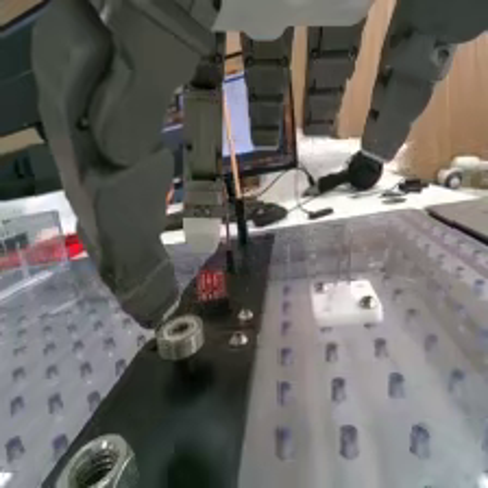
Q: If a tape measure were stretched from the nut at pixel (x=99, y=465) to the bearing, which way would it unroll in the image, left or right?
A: Right
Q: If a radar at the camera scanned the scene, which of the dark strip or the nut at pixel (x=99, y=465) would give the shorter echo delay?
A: The nut
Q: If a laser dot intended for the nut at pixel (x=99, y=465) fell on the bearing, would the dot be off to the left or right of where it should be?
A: Right
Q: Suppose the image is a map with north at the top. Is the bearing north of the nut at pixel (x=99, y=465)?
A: Yes
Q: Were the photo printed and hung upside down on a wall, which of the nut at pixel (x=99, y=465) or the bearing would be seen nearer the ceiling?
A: The nut
